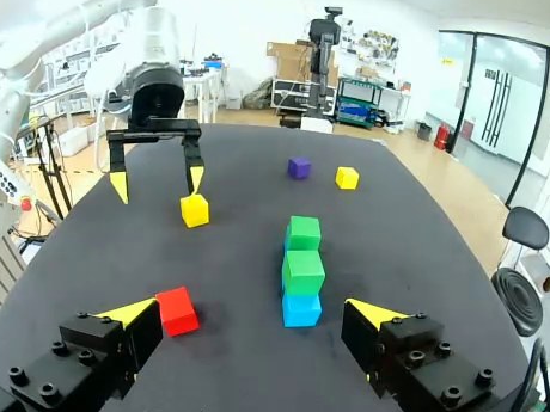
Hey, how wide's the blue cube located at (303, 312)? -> 1.3 inches, roughly.
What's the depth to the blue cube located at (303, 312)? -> Roughly 8.2 inches.
